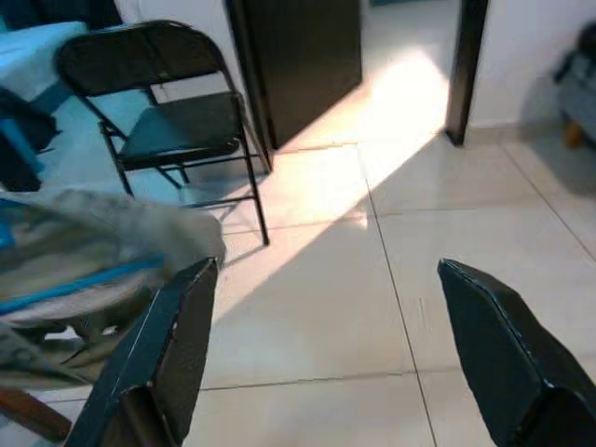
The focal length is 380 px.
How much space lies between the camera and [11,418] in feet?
2.655

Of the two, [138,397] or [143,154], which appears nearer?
[138,397]

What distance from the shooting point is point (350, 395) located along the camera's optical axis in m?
0.841

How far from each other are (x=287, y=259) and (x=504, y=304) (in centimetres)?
108.7

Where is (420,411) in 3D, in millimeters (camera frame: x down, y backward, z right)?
(421, -794, 264)

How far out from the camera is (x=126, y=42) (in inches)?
33.66

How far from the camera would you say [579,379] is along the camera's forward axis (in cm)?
6.5

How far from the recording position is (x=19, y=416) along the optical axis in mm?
807

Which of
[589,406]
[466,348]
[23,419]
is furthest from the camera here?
[23,419]

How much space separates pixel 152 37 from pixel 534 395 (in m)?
0.970

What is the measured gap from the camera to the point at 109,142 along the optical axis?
1.060m

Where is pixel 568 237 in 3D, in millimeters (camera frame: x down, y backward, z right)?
(62, -1022, 746)

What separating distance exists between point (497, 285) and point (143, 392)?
80 millimetres

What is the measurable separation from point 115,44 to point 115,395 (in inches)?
38.49

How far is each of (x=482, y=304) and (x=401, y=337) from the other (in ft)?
2.946

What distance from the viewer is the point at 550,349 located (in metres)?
0.070

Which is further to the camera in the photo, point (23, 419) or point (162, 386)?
point (23, 419)

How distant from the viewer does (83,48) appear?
0.859 meters

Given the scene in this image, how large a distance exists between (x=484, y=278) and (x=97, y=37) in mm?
983

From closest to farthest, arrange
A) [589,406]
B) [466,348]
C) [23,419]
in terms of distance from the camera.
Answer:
[589,406] < [466,348] < [23,419]

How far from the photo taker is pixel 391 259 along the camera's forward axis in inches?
42.48

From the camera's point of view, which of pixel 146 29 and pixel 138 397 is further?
pixel 146 29

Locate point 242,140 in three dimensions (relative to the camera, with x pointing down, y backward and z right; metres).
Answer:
(-0.206, -1.030, -0.150)
